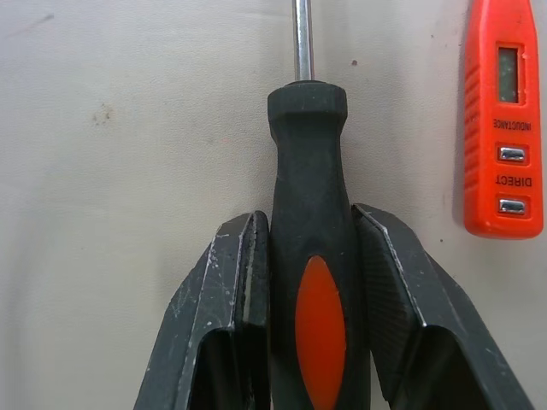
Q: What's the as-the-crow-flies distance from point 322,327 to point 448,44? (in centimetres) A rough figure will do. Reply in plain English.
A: Straight-line distance, point 322,327 to point 448,44: 9 cm.
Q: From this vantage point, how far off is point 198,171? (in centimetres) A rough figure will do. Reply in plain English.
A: From the lens, point 198,171 is about 10 cm away.
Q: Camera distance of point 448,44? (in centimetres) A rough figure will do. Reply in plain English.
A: The range from the camera to point 448,44 is 11 cm.
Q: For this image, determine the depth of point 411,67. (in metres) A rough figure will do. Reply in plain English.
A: Point 411,67 is at a depth of 0.10 m.
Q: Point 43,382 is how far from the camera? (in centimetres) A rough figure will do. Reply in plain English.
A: Seen from the camera, point 43,382 lies at a depth of 10 cm.
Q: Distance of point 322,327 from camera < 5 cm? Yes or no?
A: No.
